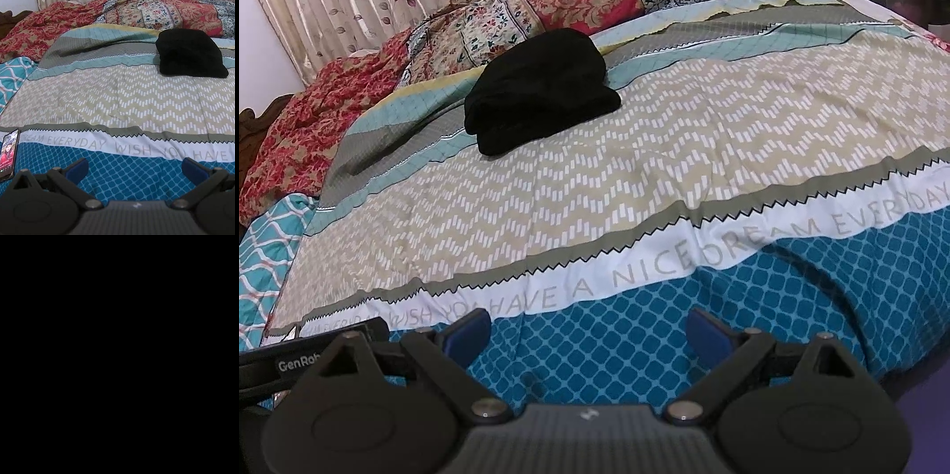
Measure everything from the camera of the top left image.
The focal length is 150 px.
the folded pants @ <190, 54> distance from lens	0.341 m.
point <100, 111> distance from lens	0.321 m.
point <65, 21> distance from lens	0.798 m.
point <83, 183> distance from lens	0.218 m.
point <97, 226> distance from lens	0.045 m.
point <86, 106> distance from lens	0.354 m.
